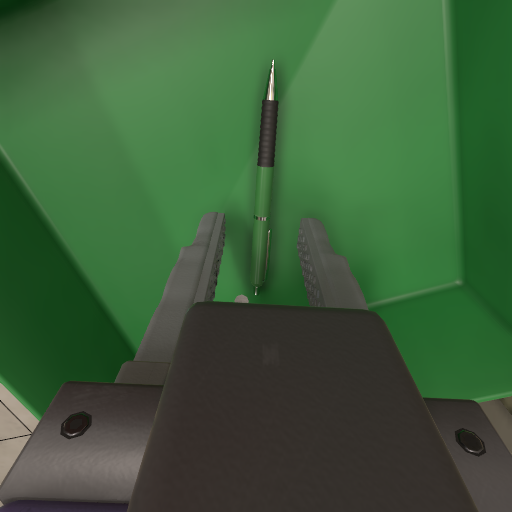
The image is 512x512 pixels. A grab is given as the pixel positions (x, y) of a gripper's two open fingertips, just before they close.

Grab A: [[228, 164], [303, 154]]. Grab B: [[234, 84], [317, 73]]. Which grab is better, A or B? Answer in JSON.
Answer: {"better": "A", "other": "off_balance"}

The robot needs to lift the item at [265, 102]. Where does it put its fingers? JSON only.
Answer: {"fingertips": [[236, 194], [289, 196]]}

